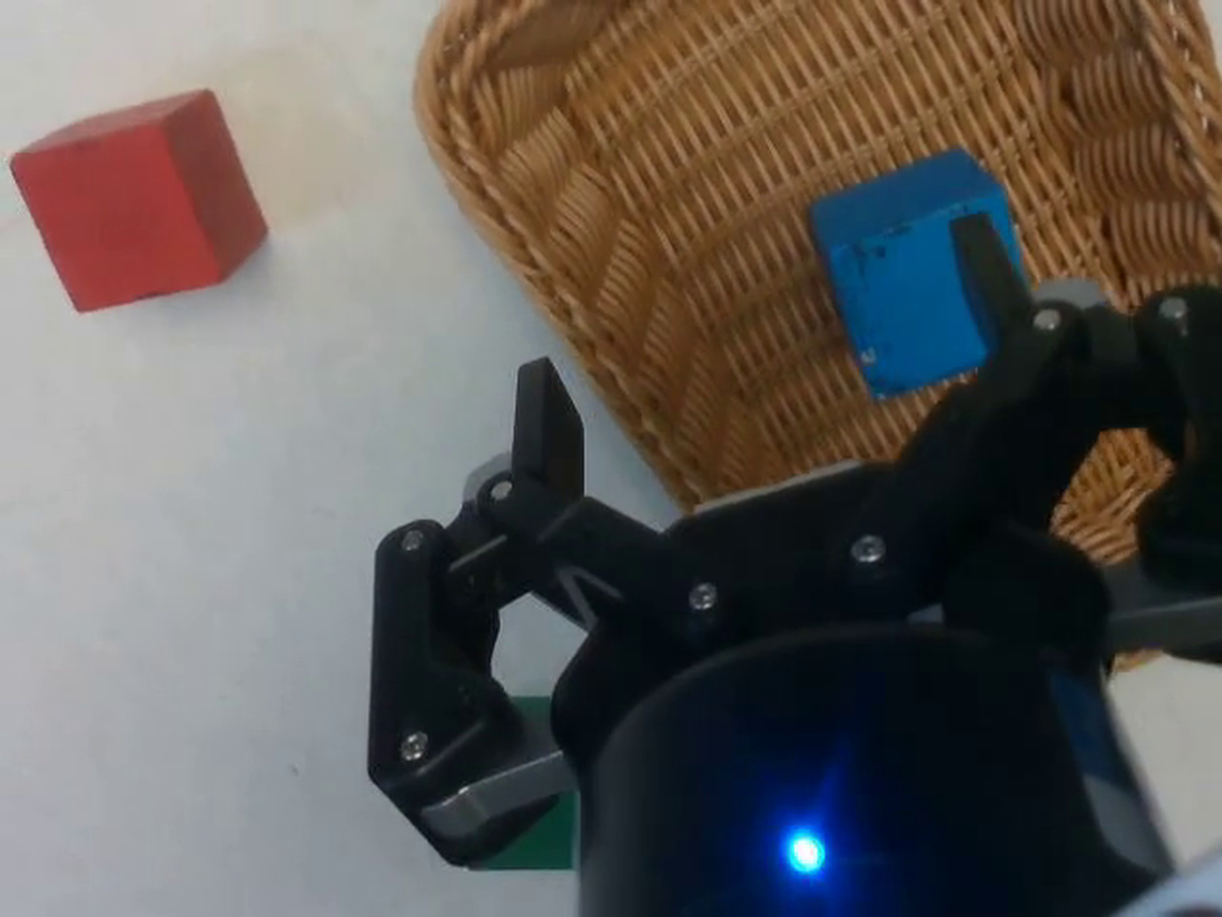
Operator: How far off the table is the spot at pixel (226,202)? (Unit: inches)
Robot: 1.0
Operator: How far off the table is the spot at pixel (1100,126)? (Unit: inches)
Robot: 1.0
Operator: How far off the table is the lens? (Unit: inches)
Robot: 15.1
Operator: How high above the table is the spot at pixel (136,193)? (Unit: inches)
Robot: 2.0
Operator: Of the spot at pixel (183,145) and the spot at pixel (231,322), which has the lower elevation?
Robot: spot at pixel (231,322)
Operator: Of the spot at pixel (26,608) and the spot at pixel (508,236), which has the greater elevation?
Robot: spot at pixel (508,236)
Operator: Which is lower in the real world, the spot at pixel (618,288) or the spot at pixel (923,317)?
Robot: spot at pixel (618,288)
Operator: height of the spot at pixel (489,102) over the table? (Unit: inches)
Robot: 2.2
